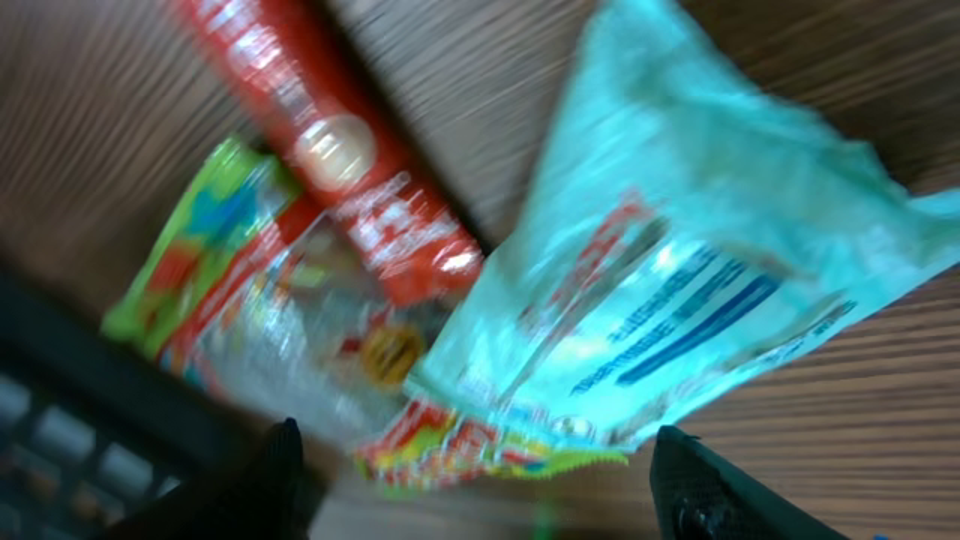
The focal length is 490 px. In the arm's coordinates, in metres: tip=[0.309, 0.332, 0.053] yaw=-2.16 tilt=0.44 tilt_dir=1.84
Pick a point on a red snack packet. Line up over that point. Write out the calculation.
Red snack packet: at (351, 159)
Where the gripper would land: (518, 314)
Gap right in the image ≈ -0.048 m
Gap up in the image ≈ 0.027 m
Image right, in the arm's axes = (cos(yaw), sin(yaw)) = (cos(-2.16), sin(-2.16)) = (-0.556, -0.831)
Image up, in the arm's axes = (-sin(yaw), cos(yaw)) = (0.831, -0.556)
Move = gap right * image right + gap up * image up = -0.048 * (-0.556, -0.831) + 0.027 * (0.831, -0.556) = (0.049, 0.025) m
Goal = tip + move = (0.309, 0.332) + (0.049, 0.025) = (0.358, 0.357) m
Length of the move = sqrt(0.049^2 + 0.025^2) = 0.055 m
Lined up before the move (within 0.02 m)? 0.055 >= 0.02, so no
